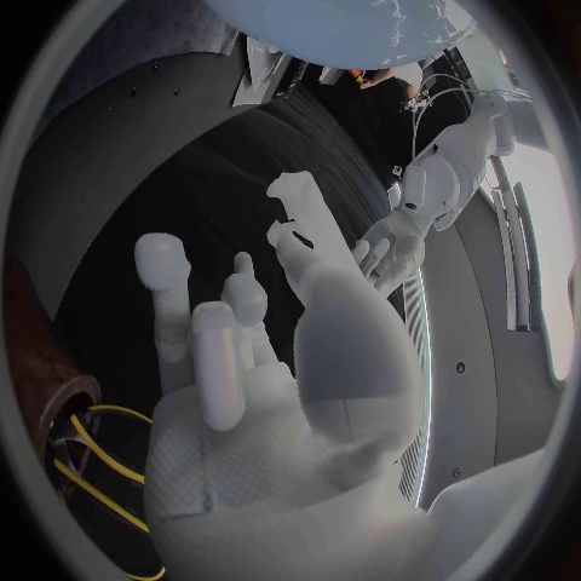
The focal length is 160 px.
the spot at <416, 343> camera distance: 1.132 metres.
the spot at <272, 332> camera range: 0.549 metres.
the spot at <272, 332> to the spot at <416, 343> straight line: 1.351 metres.
